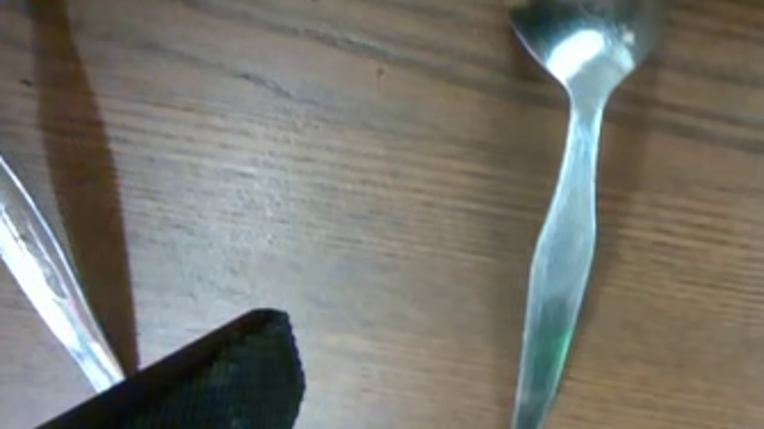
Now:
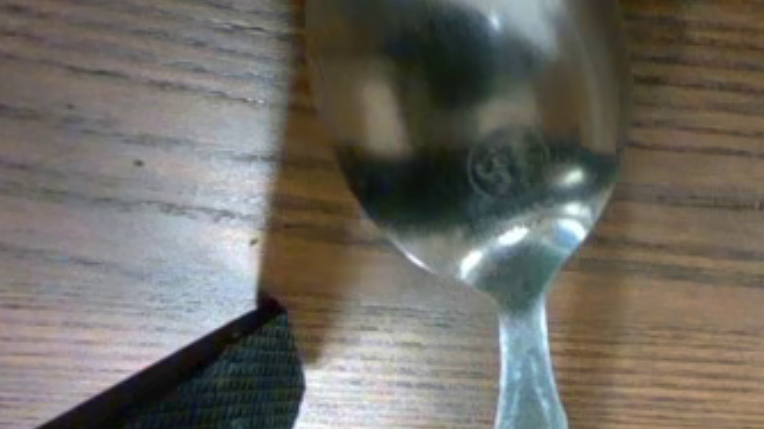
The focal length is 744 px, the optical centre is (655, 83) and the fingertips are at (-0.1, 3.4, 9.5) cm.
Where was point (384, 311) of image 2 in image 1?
[463, 142]
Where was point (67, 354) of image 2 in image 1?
[213, 156]
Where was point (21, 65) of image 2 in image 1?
out of view
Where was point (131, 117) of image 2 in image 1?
out of view
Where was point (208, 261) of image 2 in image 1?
[342, 85]
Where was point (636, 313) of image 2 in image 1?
[651, 164]
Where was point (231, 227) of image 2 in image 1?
[366, 58]
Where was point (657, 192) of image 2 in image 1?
[681, 62]
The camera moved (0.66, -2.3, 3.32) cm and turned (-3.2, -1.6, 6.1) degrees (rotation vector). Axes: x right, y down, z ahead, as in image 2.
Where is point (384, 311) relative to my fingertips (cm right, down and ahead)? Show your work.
Same point in image 1: (463, 142)
Lens distortion: small
Corrected for the turn = (463, 142) rotated by (3.2, 1.6, -6.1) degrees = (491, 119)
Disparity in y = 119 − 311 = -192 px
Pixels from centre = 119 − 83 = 36 px
Depth = (focal length × move down − pixels from centre × move ahead) / disparity = (744 × (-2.3) − 36 × 3.32) / (-192) = (-1711.2 − 119.52) / (-192) = -1830.72 / (-192) = 9.5 cm
Right of the camera = (x − centre x) × depth / focal length = (384 − 655) × 9.5 / 744 = -3.5 cm
Down from the camera = (y − centre y) × depth / focal length = (311 − 83) × 9.5 / 744 = 2.9 cm
From the fingertips = (right, down, depth) − fingertips = (-3.5, 2.9, 9.5) − (-0.1, 3.4, 9.5) = (-3.4, -0.5, 0.0) cm
Between the fingers? maybe
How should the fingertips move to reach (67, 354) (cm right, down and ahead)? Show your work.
Same point in image 1: (213, 156)
Lens distortion: small
Corrected for the turn = (213, 156) rotated by (3.2, 1.6, -6.1) degrees = (251, 158)
Disparity in y = 158 − 354 = -196 px
Pixels from centre = 158 − 83 = 75 px
Depth = (focal length × move down − pixels from centre × move ahead) / disparity = (744 × (-2.3) − 75 × 3.32) / (-196) = (-1711.2 − 249) / (-196) = -1960.2 / (-196) = 10.0 cm
Right of the camera = (x − centre x) × depth / focal length = (67 − 655) × 10.0 / 744 = -7.9 cm
Down from the camera = (y − centre y) × depth / focal length = (354 − 83) × 10.0 / 744 = 3.6 cm
From the fingertips = (right, down, depth) − fingertips = (-7.9, 3.6, 10.0) − (-0.1, 3.4, 9.5) = (-7.8, 0.2, 0.5) cm
Between the fingers? no
